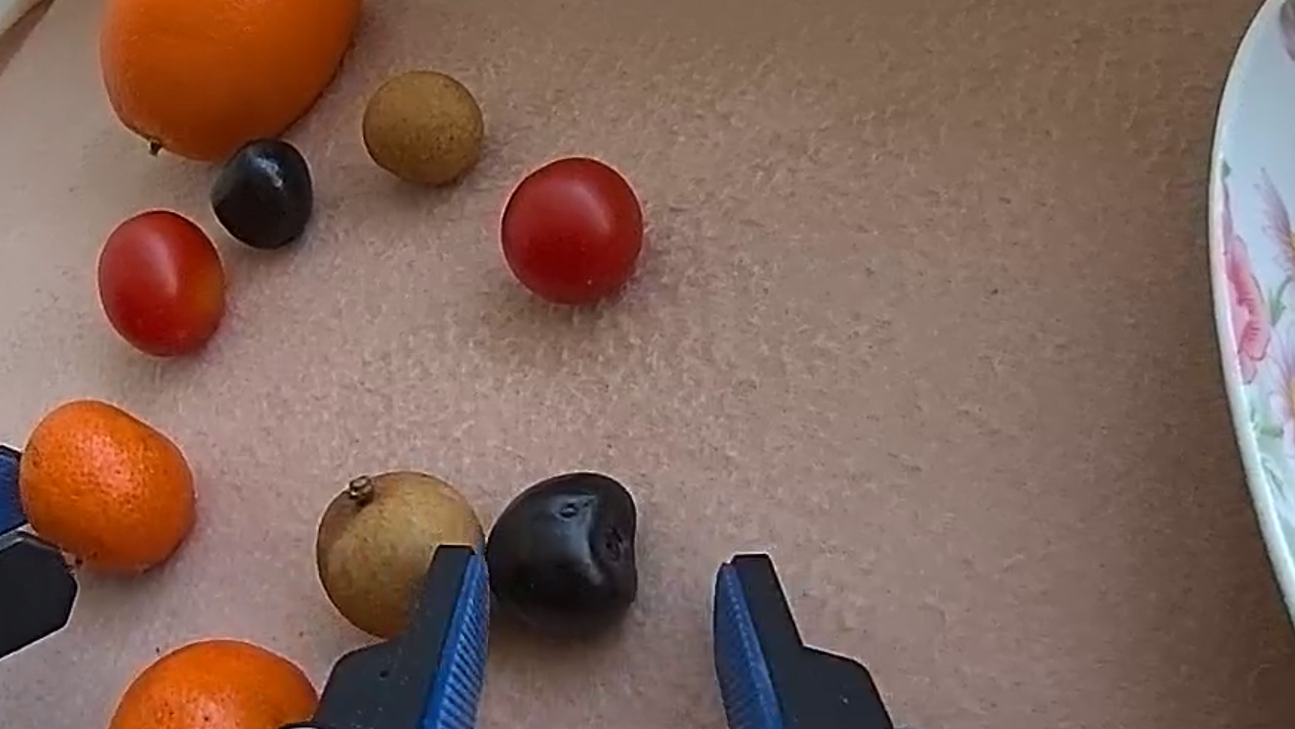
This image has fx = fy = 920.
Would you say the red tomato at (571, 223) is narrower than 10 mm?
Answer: No.
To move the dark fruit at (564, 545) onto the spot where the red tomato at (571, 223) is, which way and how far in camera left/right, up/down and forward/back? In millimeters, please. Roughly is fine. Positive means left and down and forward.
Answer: (-1, -49, 26)
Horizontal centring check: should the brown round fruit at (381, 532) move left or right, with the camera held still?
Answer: right
